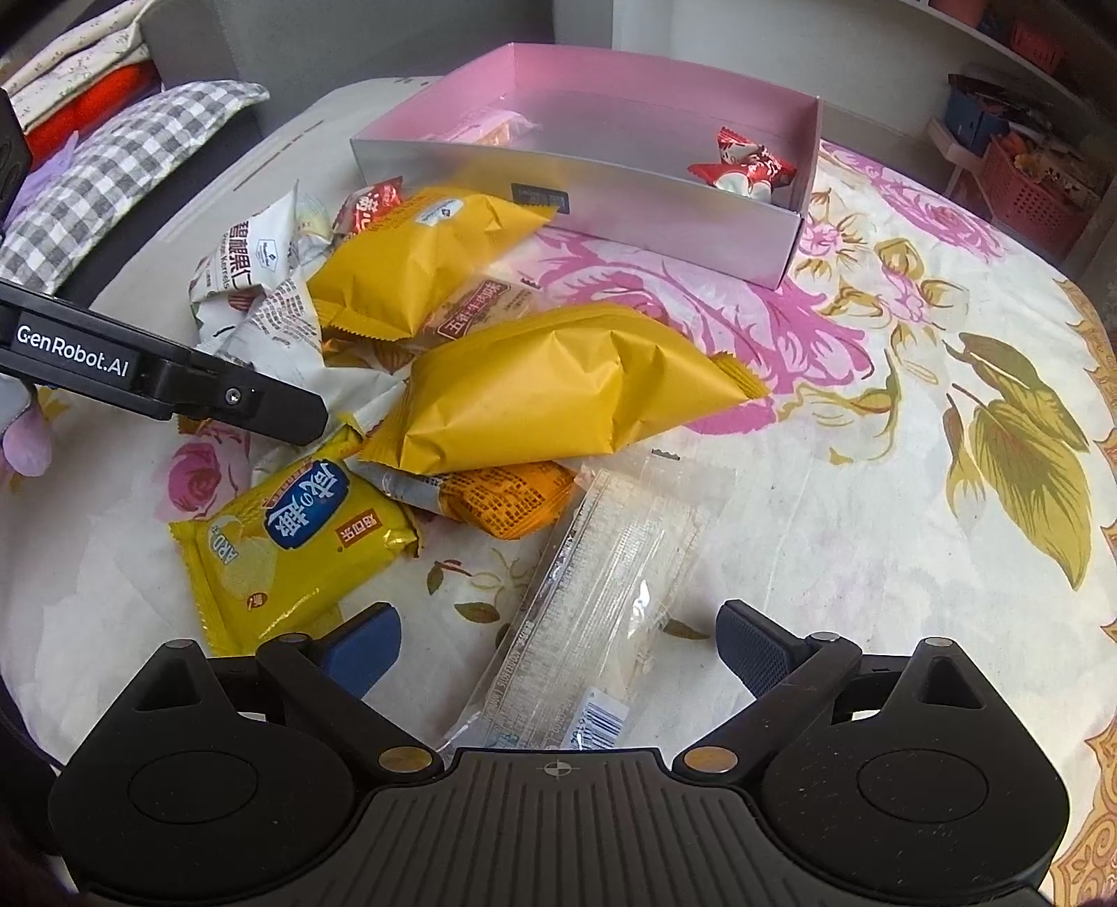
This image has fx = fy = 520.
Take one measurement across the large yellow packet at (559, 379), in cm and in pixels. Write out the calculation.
True span ≈ 4.9 cm
Opposite edges: (551, 308), (569, 457)
Apparent span = √((569 - 551)² + (457 - 308)²) = 150 px
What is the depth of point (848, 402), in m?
0.20
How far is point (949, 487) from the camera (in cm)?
18.2
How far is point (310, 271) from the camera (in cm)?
25.3
